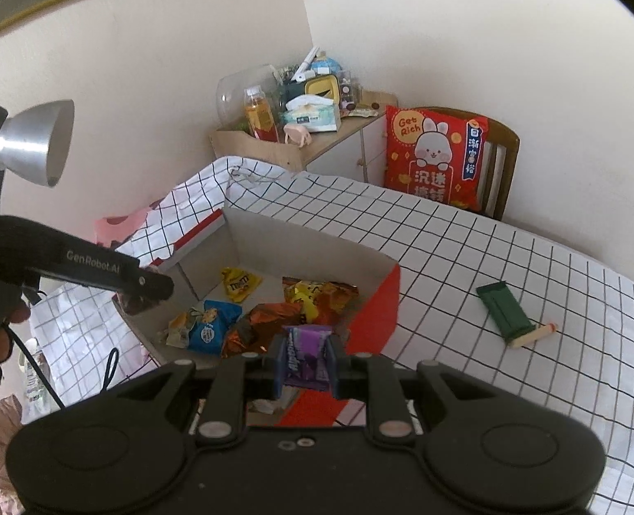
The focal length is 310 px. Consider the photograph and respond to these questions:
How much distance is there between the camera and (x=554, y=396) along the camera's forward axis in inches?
9.48

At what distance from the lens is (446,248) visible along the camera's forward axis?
445 mm

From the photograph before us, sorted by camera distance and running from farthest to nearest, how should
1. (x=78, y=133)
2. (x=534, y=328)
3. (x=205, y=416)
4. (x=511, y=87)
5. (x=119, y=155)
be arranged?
(x=511, y=87), (x=119, y=155), (x=78, y=133), (x=534, y=328), (x=205, y=416)

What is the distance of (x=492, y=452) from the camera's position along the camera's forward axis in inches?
1.68

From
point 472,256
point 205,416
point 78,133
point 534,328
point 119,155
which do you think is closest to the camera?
point 205,416

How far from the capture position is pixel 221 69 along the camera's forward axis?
77.2 centimetres

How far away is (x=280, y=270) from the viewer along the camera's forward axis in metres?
0.431

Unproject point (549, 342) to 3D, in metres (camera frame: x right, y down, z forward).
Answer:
(0.295, 0.103, 0.292)

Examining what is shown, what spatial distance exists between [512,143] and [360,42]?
65.3 centimetres

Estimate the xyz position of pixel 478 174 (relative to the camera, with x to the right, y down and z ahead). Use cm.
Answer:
(55.1, -28.8, 91.7)

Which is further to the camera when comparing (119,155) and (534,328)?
(119,155)

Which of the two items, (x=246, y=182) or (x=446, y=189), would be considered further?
(x=446, y=189)

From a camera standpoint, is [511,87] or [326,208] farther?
[511,87]

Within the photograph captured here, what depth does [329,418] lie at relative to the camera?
0.266m

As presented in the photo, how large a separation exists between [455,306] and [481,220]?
0.209 metres

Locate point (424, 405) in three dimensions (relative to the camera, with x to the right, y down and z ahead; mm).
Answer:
(31, 41, 76)

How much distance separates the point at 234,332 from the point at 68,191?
63.3cm

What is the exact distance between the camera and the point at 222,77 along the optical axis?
785 mm

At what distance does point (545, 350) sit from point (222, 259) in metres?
0.473

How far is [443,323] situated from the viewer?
350 millimetres

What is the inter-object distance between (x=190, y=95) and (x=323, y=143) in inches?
16.13

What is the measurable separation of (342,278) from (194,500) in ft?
1.084

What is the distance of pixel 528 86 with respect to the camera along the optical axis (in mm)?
692
